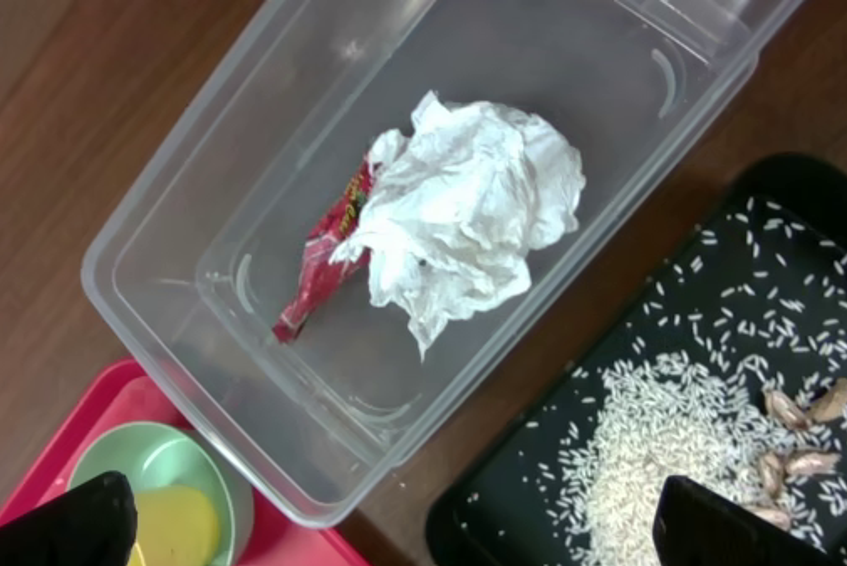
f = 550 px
Horizontally, the red snack wrapper is offset from the gripper to the left.
Projected onto the approach axis, the distance from the fingertips to the green bowl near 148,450 comes to one hundred ninety-nine millimetres.
In the end effector frame, the vertical misalignment between the approach axis and the yellow cup near 176,545 is one hundred seventy-four millimetres down.
